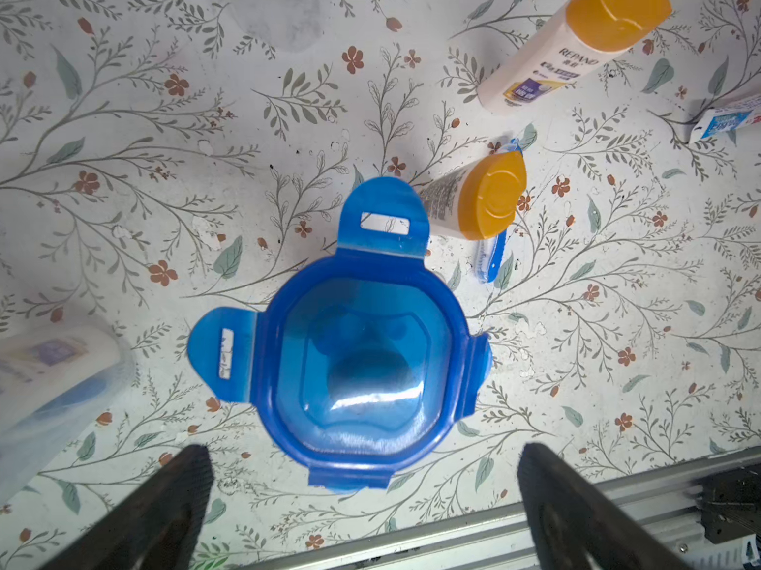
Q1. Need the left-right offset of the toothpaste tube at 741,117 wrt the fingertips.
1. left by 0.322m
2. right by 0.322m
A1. 2.

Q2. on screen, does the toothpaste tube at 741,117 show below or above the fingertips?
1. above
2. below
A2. 1.

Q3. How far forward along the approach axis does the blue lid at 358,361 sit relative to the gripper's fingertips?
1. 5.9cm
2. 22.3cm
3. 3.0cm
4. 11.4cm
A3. 3.

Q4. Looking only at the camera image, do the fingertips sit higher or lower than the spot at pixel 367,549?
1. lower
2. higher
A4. 2.

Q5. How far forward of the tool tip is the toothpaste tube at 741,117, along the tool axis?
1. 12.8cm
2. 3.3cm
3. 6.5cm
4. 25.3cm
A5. 4.

